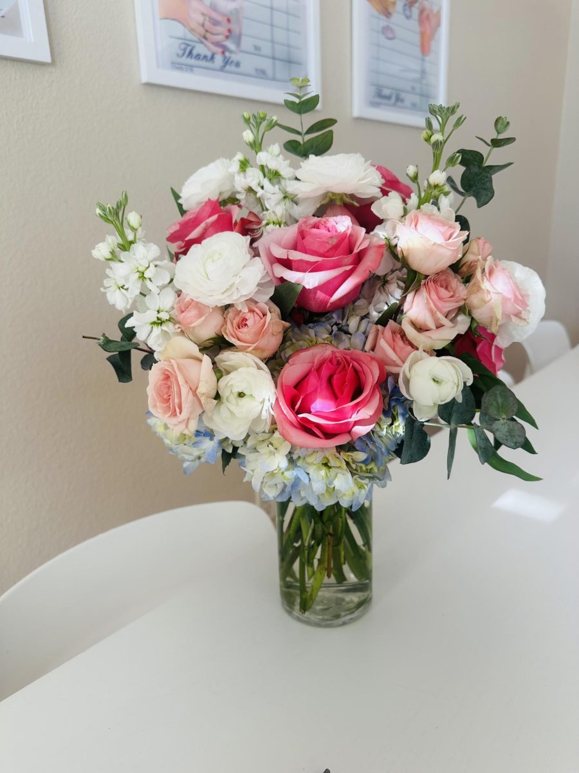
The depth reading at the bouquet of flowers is 62cm.
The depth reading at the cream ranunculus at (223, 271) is 56cm.
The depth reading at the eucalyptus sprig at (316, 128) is 69cm.
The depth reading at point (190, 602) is 78cm.
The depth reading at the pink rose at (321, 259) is 57cm.
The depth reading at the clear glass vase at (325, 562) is 71cm.
